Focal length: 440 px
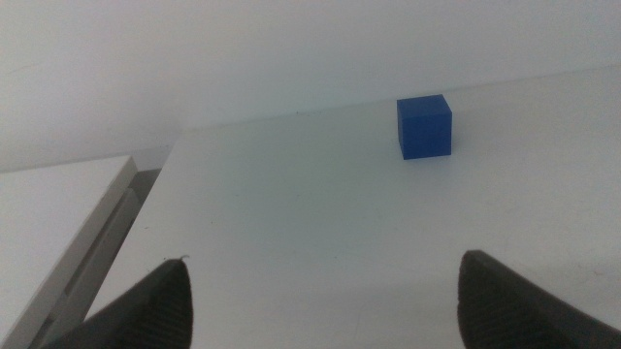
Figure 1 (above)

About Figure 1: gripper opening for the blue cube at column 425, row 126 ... 5.2 centimeters
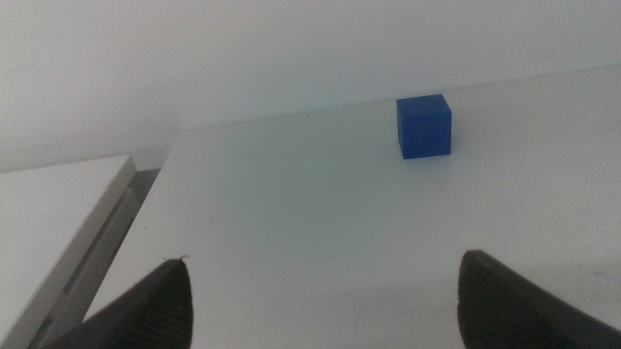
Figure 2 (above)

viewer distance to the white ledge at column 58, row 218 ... 48.3 centimeters
